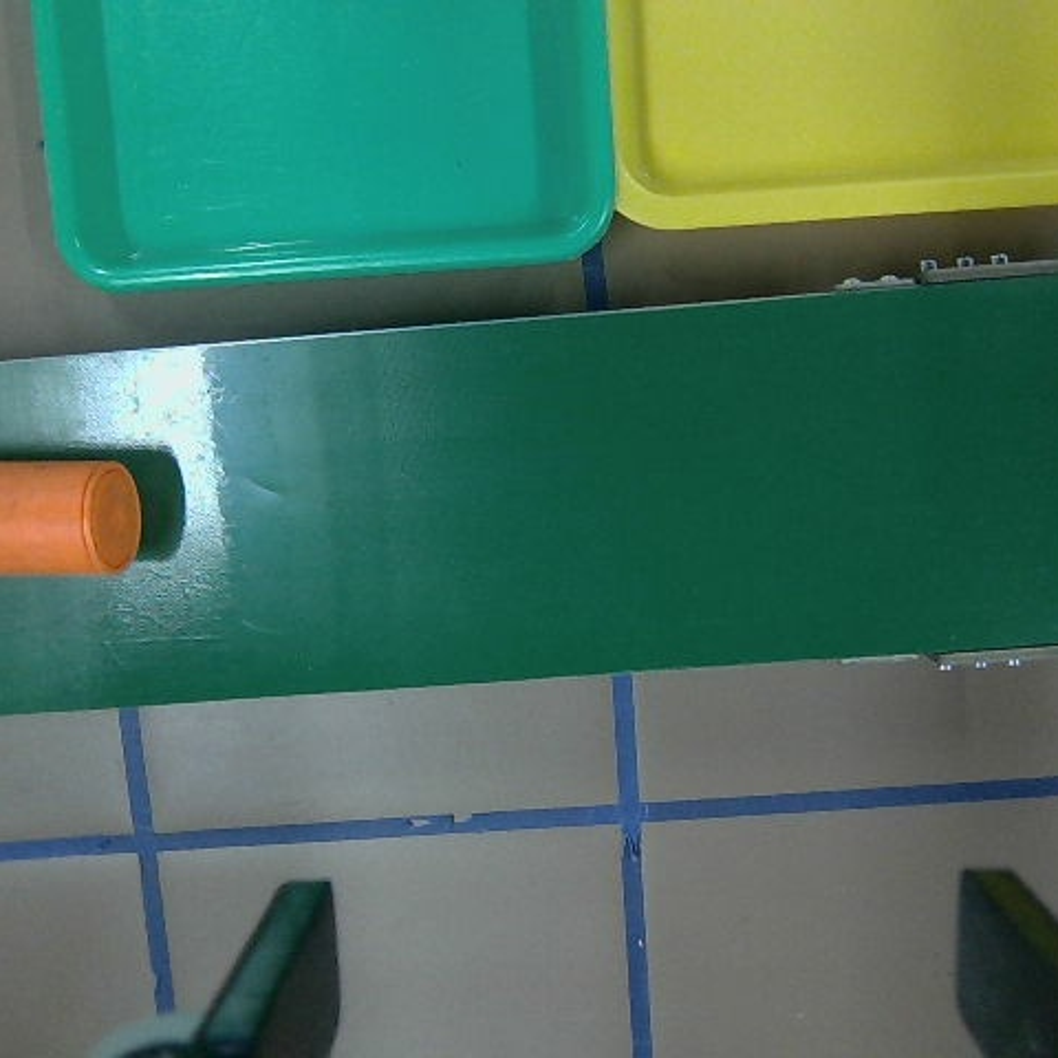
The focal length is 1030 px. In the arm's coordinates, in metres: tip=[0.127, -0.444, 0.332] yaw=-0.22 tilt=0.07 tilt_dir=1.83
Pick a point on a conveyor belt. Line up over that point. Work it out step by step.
Conveyor belt: at (624, 508)
Spot straight below the gripper: (615, 633)
Error right in the picture ≈ 0.006 m
Error up in the picture ≈ 0.053 m
Picture right, in the arm's axes = (cos(yaw), sin(yaw)) = (cos(-0.22), sin(-0.22)) = (0.976, -0.218)
Picture up, in the arm's axes = (-sin(yaw), cos(yaw)) = (0.218, 0.976)
Move = error right × picture right + error up × picture up = 0.006 × (0.976, -0.218) + 0.053 × (0.218, 0.976) = (0.017, 0.050) m
Target = tip + move = (0.127, -0.444) + (0.017, 0.050) = (0.144, -0.394) m
Length of the move = √(0.017² + 0.050²) = 0.053 m
Lined up before moving (within 0.02 m)? 0.053 ≥ 0.02, so no
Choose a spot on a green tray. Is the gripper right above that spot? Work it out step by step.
Green tray: at (318, 135)
Spot straight below the gripper: (615, 633)
Error right in the picture ≈ -0.130 m
Error up in the picture ≈ 0.224 m
Picture right, in the arm's axes = (cos(yaw), sin(yaw)) = (cos(-0.22), sin(-0.22)) = (0.976, -0.218)
Picture up, in the arm's axes = (-sin(yaw), cos(yaw)) = (0.218, 0.976)
Move = error right × picture right + error up × picture up = -0.130 × (0.976, -0.218) + 0.224 × (0.218, 0.976) = (-0.078, 0.247) m
Target = tip + move = (0.127, -0.444) + (-0.078, 0.247) = (0.049, -0.197) m
Length of the move = √((-0.078)² + 0.247²) = 0.259 m
Lined up (within 0.02 m)? 0.259 ≥ 0.02, so no
